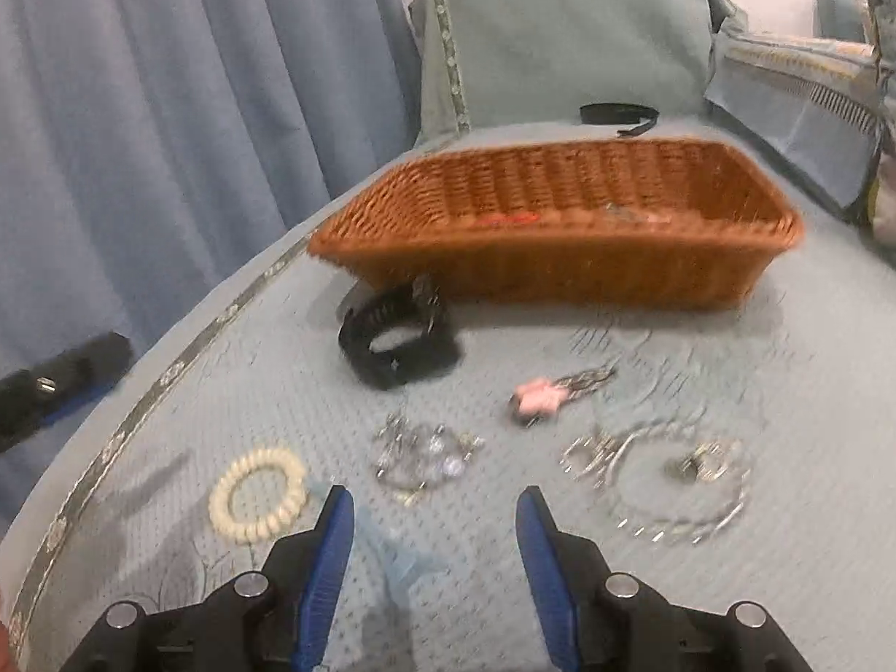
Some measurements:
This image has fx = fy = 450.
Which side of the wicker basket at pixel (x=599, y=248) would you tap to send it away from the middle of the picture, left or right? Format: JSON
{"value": "left"}
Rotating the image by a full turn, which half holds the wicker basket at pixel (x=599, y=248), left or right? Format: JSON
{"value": "right"}
